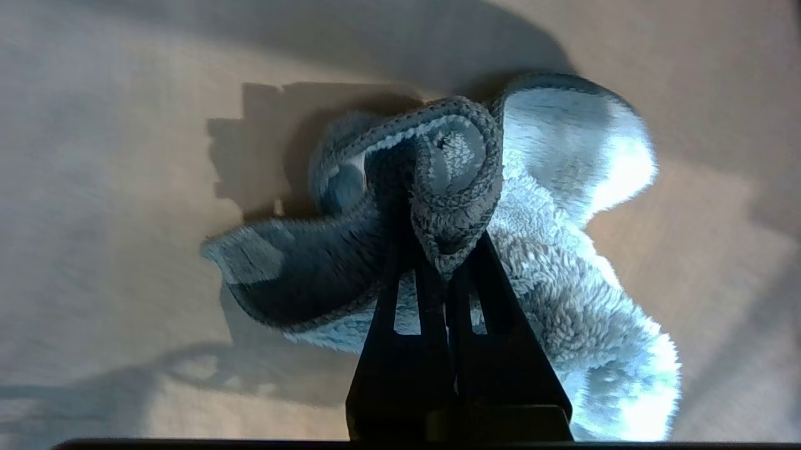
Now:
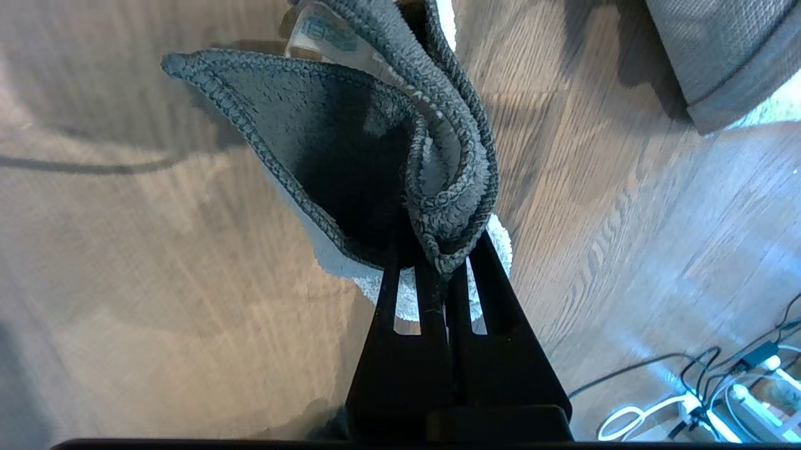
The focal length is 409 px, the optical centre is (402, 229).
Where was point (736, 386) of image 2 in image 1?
out of view
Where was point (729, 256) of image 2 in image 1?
out of view
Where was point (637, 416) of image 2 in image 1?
out of view
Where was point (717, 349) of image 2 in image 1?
out of view
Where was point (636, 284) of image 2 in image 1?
out of view
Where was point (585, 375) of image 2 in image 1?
out of view
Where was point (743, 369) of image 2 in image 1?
out of view
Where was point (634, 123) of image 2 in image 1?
out of view
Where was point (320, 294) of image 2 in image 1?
out of view
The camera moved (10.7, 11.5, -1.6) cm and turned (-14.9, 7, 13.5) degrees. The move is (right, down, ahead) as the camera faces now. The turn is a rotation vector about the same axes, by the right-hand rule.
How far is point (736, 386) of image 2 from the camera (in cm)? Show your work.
Same point in image 1: out of view, so can't triangulate
Depth ≈ 127.8 cm
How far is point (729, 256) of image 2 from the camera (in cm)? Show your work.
Same point in image 1: out of view, so can't triangulate
Depth ≈ 65.6 cm
